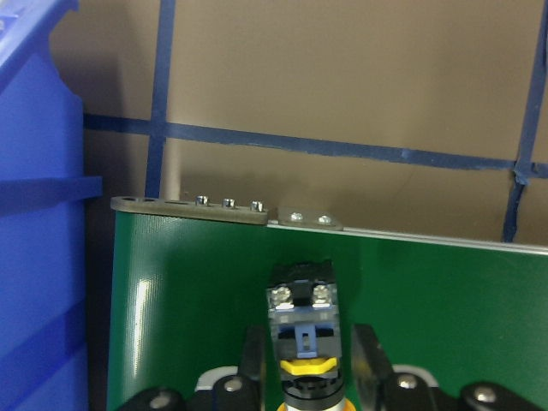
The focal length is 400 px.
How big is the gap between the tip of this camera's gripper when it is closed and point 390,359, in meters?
0.068

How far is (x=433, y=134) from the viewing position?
264 mm

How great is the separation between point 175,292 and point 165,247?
24 mm

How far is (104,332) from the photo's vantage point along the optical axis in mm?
281

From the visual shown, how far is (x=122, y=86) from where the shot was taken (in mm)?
264

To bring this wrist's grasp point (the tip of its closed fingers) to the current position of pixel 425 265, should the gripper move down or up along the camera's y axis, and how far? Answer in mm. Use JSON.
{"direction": "up", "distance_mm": 28}

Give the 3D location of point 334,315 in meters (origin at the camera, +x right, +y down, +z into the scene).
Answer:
(0.023, 0.042, 0.154)

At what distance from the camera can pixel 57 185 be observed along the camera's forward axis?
215 millimetres

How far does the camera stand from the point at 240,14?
25.8 cm

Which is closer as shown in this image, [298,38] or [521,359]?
[521,359]

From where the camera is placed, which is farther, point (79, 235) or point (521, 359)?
point (79, 235)

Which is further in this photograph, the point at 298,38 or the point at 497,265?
the point at 298,38

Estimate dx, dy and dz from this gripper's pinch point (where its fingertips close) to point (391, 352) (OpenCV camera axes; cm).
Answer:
(4.7, 1.8, 4.5)

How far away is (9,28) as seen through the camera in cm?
18.8

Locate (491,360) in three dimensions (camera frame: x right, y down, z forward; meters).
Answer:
(0.111, 0.079, 0.205)

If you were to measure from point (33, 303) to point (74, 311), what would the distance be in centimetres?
5.4

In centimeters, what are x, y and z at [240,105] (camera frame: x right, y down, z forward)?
(-2.4, -6.7, 26.4)

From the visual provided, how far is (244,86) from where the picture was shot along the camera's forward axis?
263 millimetres

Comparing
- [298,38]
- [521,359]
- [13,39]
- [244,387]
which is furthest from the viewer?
[298,38]

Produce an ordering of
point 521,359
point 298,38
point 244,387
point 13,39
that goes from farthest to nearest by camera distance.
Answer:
point 298,38
point 521,359
point 13,39
point 244,387

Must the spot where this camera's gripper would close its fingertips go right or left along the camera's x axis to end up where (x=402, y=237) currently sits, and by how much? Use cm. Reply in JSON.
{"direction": "right", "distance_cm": 5.1}

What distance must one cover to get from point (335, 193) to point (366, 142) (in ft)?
0.129

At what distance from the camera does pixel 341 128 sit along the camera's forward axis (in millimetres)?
265

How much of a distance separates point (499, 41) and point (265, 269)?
0.700ft

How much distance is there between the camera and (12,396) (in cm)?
19.1

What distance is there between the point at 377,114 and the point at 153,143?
0.495 feet

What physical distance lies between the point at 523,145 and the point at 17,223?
0.988 feet
